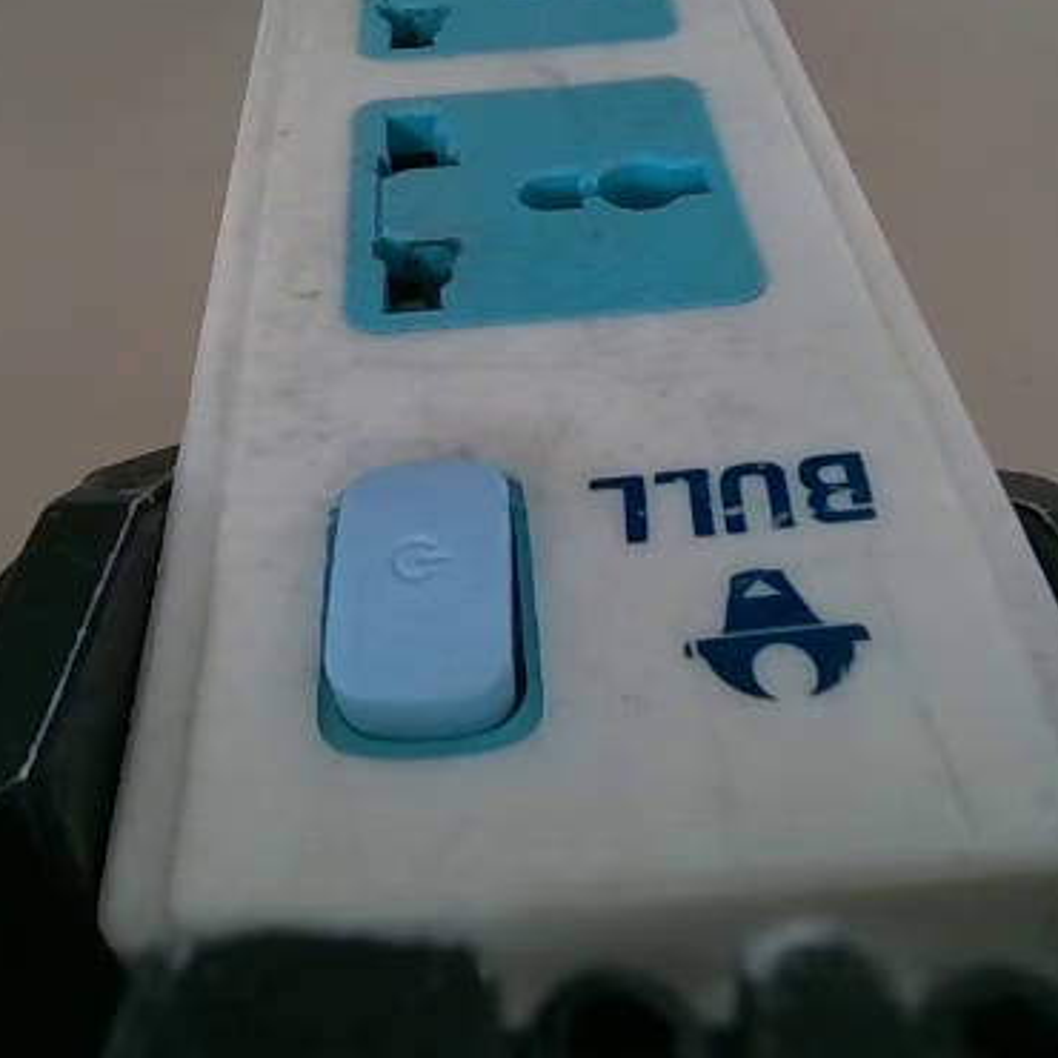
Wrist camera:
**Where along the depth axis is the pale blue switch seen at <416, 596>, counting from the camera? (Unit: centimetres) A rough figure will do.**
The camera sees the pale blue switch seen at <416, 596> at a depth of 7 centimetres.

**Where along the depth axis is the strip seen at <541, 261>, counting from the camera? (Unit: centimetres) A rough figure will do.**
The camera sees the strip seen at <541, 261> at a depth of 9 centimetres.

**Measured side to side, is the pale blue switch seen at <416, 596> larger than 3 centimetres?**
No.

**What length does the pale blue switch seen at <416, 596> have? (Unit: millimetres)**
The maximum extent of the pale blue switch seen at <416, 596> is roughly 17 millimetres.

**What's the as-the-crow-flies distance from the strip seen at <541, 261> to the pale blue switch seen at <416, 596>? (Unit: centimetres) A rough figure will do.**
Measured point to point, the strip seen at <541, 261> and the pale blue switch seen at <416, 596> are 3 centimetres apart.

